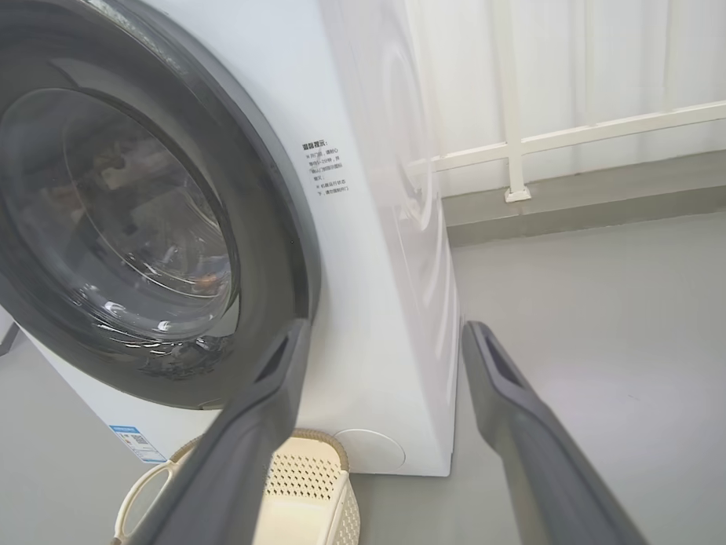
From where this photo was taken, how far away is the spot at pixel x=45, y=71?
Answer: 0.340 m
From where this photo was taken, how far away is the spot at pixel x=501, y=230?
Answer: 1.166 m
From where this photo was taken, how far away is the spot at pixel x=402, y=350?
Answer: 0.429 m
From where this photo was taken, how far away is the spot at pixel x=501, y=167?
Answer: 1.275 m
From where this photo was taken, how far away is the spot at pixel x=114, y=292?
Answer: 0.526 m
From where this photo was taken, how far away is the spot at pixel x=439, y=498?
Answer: 0.537 m
